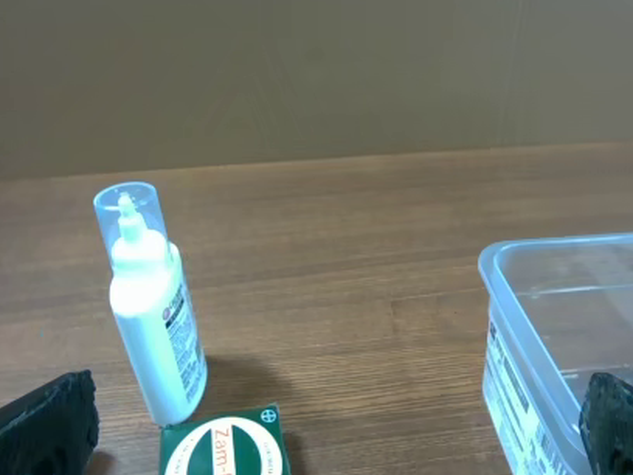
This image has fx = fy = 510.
(1) Relative to my gripper, is the container at x=594, y=295 on the left or the right?
Solution: right
(2) whats the distance to the small green-labelled box at x=225, y=461 from the gripper fingers
Use inches. Roughly is fine.
Solution: about 7 inches
